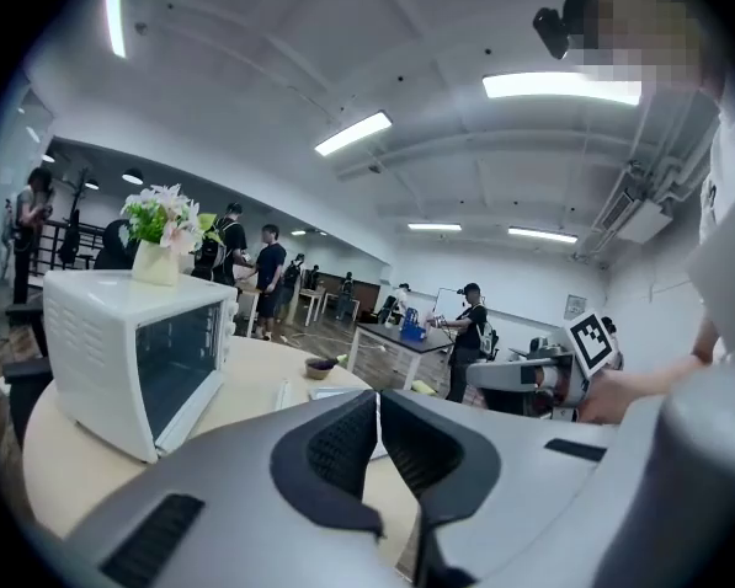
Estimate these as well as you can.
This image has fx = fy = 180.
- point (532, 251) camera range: 3.41m
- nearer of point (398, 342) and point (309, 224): point (398, 342)
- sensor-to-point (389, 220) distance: 4.98m
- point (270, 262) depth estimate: 2.43m
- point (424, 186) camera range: 3.43m
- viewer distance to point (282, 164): 2.92m
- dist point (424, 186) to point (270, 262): 3.24m
